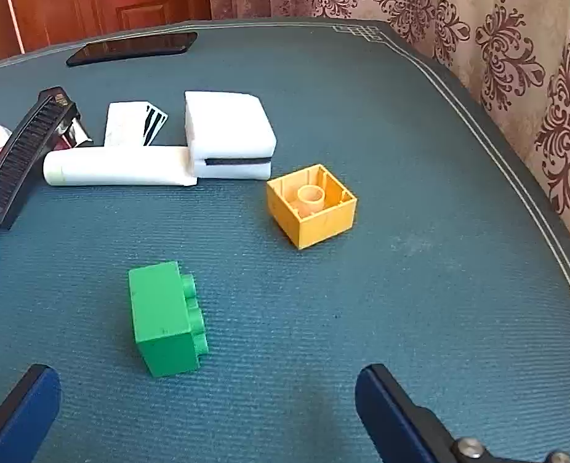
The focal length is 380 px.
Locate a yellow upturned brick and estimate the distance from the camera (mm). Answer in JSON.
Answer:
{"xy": [311, 204], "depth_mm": 178}

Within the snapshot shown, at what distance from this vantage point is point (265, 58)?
0.387 metres

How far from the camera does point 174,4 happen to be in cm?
115.2

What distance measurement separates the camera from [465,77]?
14.14 inches

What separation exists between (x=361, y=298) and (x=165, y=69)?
0.323 meters

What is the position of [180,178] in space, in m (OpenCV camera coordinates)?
(-0.059, -0.031, 0.209)

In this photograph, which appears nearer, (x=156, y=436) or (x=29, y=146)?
(x=156, y=436)

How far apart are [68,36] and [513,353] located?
1.543 metres

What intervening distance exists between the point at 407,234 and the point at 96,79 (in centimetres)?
35.5

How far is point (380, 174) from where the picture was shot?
23.3 cm

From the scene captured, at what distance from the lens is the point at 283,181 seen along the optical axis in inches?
7.40

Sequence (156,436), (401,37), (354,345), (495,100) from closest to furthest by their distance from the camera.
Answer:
1. (156,436)
2. (354,345)
3. (495,100)
4. (401,37)

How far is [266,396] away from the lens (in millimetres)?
133

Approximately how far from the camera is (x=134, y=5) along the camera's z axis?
1118 millimetres

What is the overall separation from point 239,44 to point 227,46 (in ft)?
0.052

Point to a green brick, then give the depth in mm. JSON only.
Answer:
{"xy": [167, 319], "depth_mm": 120}

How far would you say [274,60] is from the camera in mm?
383

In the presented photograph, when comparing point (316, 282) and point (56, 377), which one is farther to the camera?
point (316, 282)

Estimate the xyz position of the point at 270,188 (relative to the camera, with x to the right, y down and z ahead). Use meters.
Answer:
(-0.007, -0.021, 0.184)
